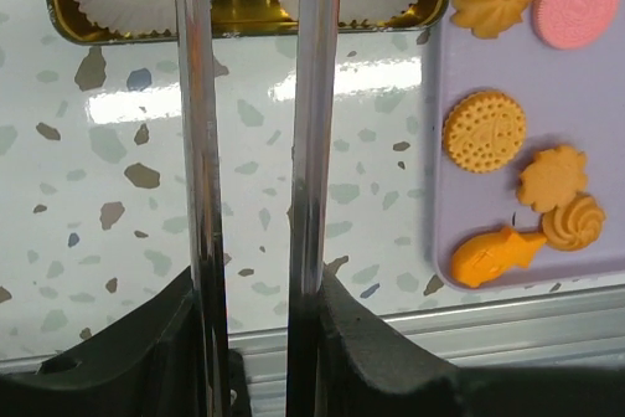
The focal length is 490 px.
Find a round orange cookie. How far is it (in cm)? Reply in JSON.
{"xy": [485, 125], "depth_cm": 27.5}
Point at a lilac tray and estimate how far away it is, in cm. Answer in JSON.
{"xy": [604, 97], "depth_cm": 28.3}
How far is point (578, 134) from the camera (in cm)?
29.3
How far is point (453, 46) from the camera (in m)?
0.265
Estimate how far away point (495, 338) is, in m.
0.364
